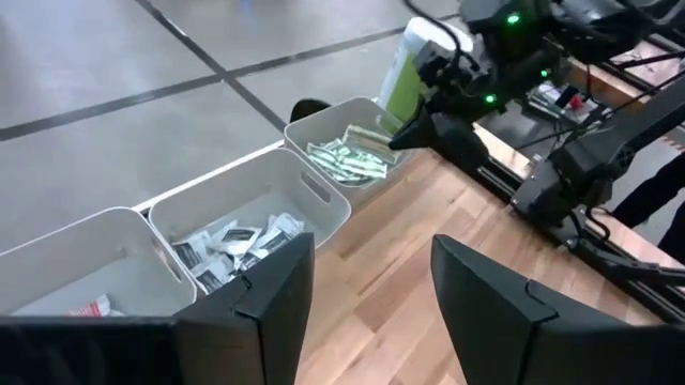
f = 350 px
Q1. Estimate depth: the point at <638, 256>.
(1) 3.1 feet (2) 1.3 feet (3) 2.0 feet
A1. (3)

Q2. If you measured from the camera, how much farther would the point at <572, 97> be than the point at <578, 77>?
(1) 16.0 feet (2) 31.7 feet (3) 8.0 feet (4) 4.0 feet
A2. (4)

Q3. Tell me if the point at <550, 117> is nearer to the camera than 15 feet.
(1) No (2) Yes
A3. (2)

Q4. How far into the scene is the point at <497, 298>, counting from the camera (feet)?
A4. 0.2 feet.

